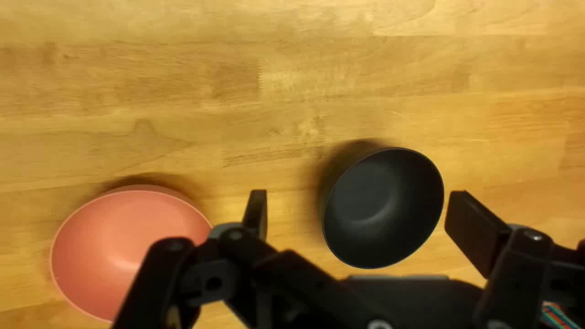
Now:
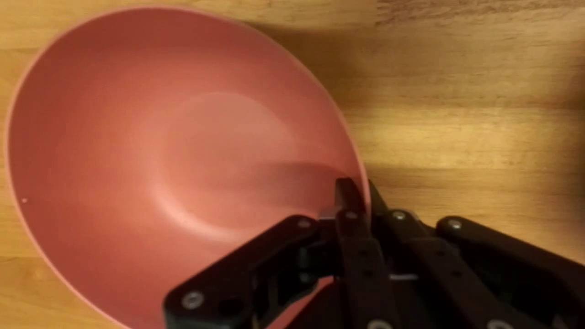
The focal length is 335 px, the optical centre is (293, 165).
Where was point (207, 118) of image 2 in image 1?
[151, 211]
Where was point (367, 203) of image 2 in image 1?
on the gripper
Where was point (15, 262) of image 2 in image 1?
[13, 315]
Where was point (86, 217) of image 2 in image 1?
[86, 272]
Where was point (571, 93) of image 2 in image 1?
[304, 185]
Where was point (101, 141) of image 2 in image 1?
[93, 231]
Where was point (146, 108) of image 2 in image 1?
[118, 211]
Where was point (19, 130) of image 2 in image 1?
[64, 235]
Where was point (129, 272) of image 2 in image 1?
[112, 297]
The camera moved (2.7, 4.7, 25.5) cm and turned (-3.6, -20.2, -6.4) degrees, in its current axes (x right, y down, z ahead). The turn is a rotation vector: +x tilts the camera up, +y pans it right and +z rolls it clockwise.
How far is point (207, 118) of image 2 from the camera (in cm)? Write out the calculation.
Match in image 1: (151, 211)
Lens distortion: small
Corrected for the turn = (151, 211) rotated by (3.6, 20.2, 6.4) degrees = (274, 178)
Shift in x = 274 - 207 = 67 px
Pixels from centre = 274 - 293 = -19 px
Depth = (focal length × move right - pixels from centre × move ahead) / shift = (335 × 2.7 - (-19) × 25.5) / 67 = (904.5 - (-484.5)) / 67 = 1389 / 67 = 20.7 cm
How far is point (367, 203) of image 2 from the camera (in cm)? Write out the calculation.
Match in image 1: it moves with the camera, so can't triangulate
Depth by eye ≈ 14.0 cm
